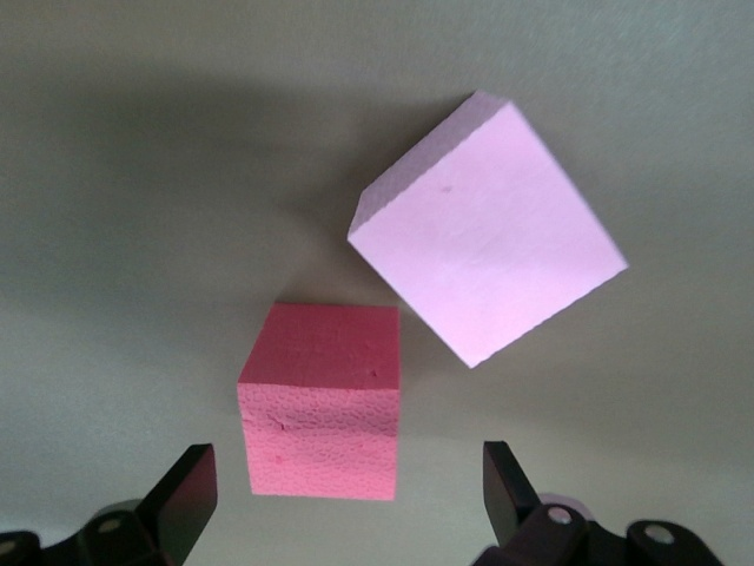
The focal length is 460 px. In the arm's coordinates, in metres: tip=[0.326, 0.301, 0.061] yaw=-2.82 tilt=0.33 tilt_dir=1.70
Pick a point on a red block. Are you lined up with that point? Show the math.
Red block: at (321, 402)
Spot straight below the gripper: (352, 435)
Error right in the picture ≈ -0.010 m
Error up in the picture ≈ 0.016 m
Picture right, in the arm's axes = (cos(yaw), sin(yaw)) = (cos(-2.82), sin(-2.82)) = (-0.949, -0.316)
Picture up, in the arm's axes = (-sin(yaw), cos(yaw)) = (0.316, -0.949)
Move = error right × picture right + error up × picture up = -0.010 × (-0.949, -0.316) + 0.016 × (0.316, -0.949) = (0.015, -0.012) m
Target = tip + move = (0.326, 0.301) + (0.015, -0.012) = (0.341, 0.289) m
Distance to move = √(0.015² + (-0.012)²) = 0.019 m
Lined up (within 0.02 m)? 0.019 < 0.02, so yes
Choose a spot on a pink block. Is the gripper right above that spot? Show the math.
Pink block: at (489, 243)
Spot straight below the gripper: (352, 435)
Error right in the picture ≈ 0.045 m
Error up in the picture ≈ 0.077 m
Picture right, in the arm's axes = (cos(yaw), sin(yaw)) = (cos(-2.82), sin(-2.82)) = (-0.949, -0.316)
Picture up, in the arm's axes = (-sin(yaw), cos(yaw)) = (0.316, -0.949)
Move = error right × picture right + error up × picture up = 0.045 × (-0.949, -0.316) + 0.077 × (0.316, -0.949) = (-0.018, -0.087) m
Target = tip + move = (0.326, 0.301) + (-0.018, -0.087) = (0.308, 0.214) m
Distance to move = √((-0.018)² + (-0.087)²) = 0.089 m
Lined up (within 0.02 m)? 0.089 ≥ 0.02, so no
